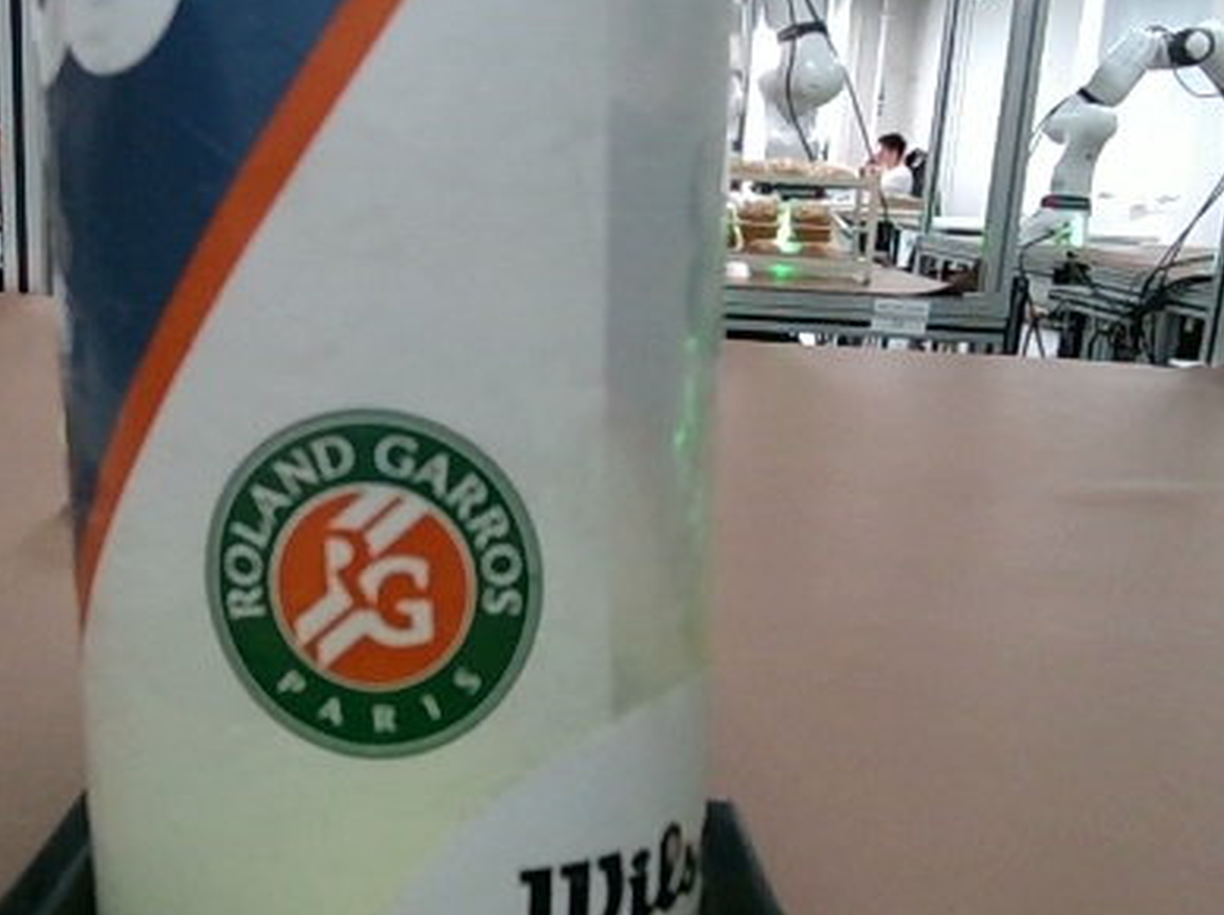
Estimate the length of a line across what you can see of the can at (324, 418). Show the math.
Actual size: about 6.0 cm
Opposite edges: (67, 418), (709, 418)
Apparent size = 709 - 67 = 642 px
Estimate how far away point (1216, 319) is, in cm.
121.0
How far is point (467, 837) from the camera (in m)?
0.108
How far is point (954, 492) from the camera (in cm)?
64.4
